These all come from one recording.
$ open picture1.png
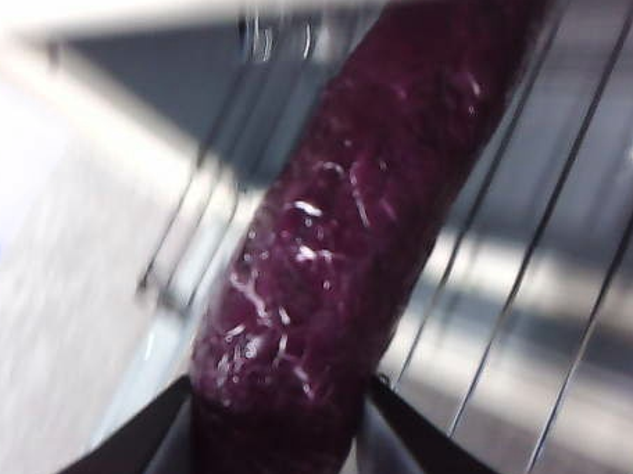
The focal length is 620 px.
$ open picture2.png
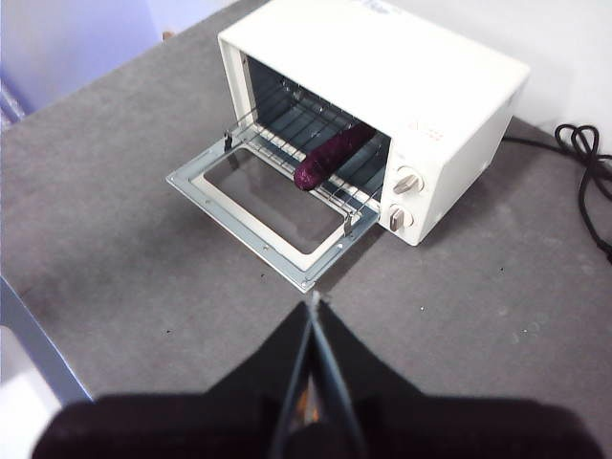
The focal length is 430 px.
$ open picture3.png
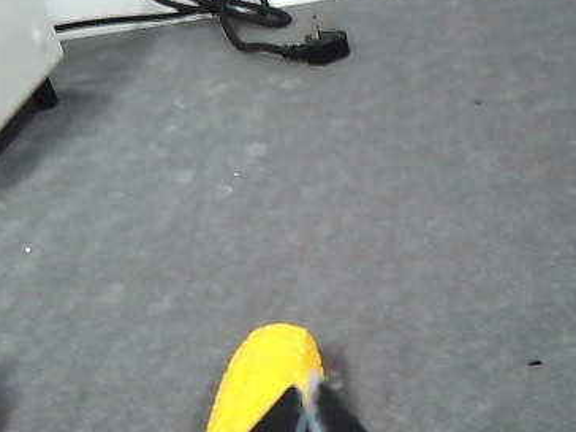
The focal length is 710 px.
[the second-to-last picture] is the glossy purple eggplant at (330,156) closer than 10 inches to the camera No.
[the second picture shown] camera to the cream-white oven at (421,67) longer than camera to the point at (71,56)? No.
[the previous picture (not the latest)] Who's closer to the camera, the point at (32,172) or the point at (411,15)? The point at (411,15).
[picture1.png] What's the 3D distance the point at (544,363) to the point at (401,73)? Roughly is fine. 7 inches.
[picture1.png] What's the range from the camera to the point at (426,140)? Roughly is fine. 4 inches.
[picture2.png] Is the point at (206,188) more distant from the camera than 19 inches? Yes.
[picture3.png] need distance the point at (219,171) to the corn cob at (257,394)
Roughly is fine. 10 inches.
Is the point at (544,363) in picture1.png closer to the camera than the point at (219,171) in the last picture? Yes.
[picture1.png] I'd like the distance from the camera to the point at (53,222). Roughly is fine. 22 inches.
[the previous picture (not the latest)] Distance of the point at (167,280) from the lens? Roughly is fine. 24 inches.
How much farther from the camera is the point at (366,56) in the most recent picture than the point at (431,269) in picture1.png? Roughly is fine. 13 inches.
